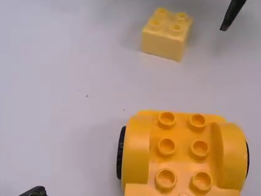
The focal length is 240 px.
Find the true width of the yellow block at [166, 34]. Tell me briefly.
The width across the yellow block at [166, 34] works out to 0.032 meters.
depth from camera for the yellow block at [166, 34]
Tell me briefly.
From the viewpoint of this photo, the yellow block at [166, 34] is 0.171 meters away.
